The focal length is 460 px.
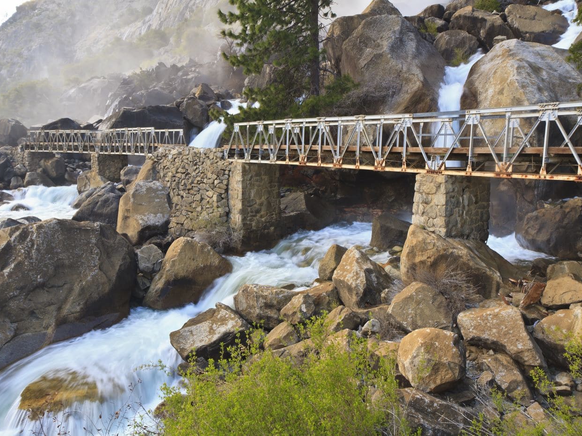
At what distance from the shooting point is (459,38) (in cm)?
2175

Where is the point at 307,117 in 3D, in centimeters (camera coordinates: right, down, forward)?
(61, -371, 1678)

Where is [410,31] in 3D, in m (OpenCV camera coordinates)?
(5.24, -8.24, 20.19)

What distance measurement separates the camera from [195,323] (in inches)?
371

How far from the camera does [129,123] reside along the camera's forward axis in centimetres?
3193

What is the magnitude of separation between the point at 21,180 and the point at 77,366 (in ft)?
87.7

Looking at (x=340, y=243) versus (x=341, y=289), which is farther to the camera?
(x=340, y=243)

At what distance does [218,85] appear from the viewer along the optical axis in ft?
151

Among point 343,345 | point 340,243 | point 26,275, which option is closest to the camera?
point 343,345

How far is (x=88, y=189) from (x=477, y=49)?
22170 mm

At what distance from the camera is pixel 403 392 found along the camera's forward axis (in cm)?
556

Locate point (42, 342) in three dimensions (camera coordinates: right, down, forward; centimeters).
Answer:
(-527, 264, 958)

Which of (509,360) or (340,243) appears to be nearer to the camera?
(509,360)

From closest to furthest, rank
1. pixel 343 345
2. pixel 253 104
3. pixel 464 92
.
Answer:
pixel 343 345, pixel 464 92, pixel 253 104

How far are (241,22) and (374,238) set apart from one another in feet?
31.0

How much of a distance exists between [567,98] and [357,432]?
16121 millimetres

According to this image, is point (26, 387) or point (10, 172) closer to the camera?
point (26, 387)

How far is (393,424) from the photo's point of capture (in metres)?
4.64

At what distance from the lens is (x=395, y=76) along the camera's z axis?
60.6 ft

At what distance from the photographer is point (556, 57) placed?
56.5ft

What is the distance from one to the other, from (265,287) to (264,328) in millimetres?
883

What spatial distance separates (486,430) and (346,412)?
1.39 m

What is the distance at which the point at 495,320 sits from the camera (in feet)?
22.3
